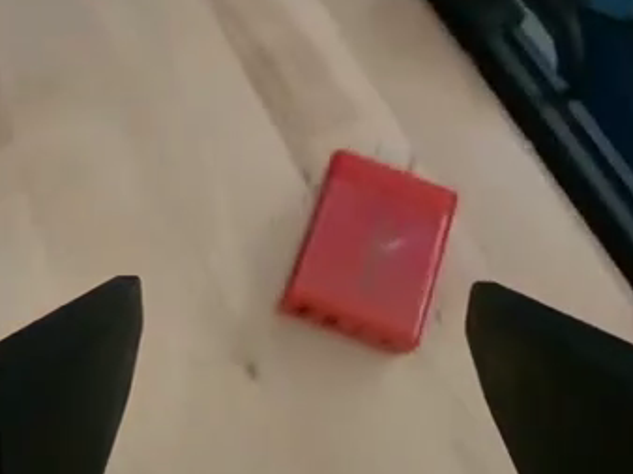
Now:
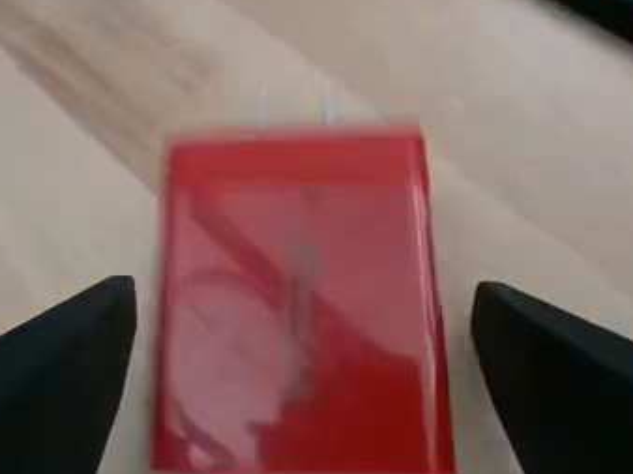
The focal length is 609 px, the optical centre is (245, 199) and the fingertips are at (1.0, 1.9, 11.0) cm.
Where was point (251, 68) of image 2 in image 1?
[372, 123]
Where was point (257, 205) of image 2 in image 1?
[369, 202]
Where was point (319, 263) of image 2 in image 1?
[389, 239]
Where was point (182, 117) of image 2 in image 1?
[326, 134]
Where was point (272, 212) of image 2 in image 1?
[374, 208]
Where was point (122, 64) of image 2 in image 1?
[302, 89]
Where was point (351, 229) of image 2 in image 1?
[408, 230]
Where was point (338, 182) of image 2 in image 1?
[410, 205]
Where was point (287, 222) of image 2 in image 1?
[380, 214]
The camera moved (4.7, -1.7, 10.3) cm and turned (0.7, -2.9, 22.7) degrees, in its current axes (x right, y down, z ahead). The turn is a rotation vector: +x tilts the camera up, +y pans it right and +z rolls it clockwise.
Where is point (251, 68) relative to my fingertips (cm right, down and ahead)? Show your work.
Same point in image 1: (372, 123)
Lens distortion: small
With the camera's turn undone = (372, 123) rotated by (-0.7, 2.9, -22.7) degrees = (365, 80)
Shift in x = 365 - 251 = 114 px
Pixels from centre = 365 - 245 = 120 px
Depth = (focal length × move right - pixels from centre × move ahead) / shift = (609 × 4.7 - 120 × 10.3) / 114 = (2862.3 - 1236) / 114 = 1626.3 / 114 = 14.3 cm
Right of the camera = (x - centre x) × depth / focal length = (251 - 245) × 14.3 / 609 = 0.1 cm
Down from the camera = (y - centre y) × depth / focal length = (68 - 199) × 14.3 / 609 = -3.1 cm
Offset = (right, down, depth) - fingertips = (0.1, -3.1, 14.3) - (1.0, 1.9, 11.0) = (-0.9, -5.0, 3.3) cm
Between the fingers? no
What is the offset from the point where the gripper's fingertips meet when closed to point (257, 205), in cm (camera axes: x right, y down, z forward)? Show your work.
Same point in image 1: (369, 202)
Lens distortion: small
With the camera's turn undone = (369, 202) rotated by (-0.7, 2.9, -22.7) degrees = (393, 155)
Shift in x = 393 - 257 = 136 px
Pixels from centre = 393 - 245 = 148 px
Depth = (focal length × move right - pixels from centre × move ahead) / shift = (609 × 4.7 - 148 × 10.3) / 136 = (2862.3 - 1524.4) / 136 = 1337.9 / 136 = 9.8 cm
Right of the camera = (x - centre x) × depth / focal length = (257 - 245) × 9.8 / 609 = 0.2 cm
Down from the camera = (y - centre y) × depth / focal length = (205 - 199) × 9.8 / 609 = 0.1 cm
Offset = (right, down, depth) - fingertips = (0.2, 0.1, 9.8) - (1.0, 1.9, 11.0) = (-0.8, -1.8, -1.2) cm
Between the fingers? no
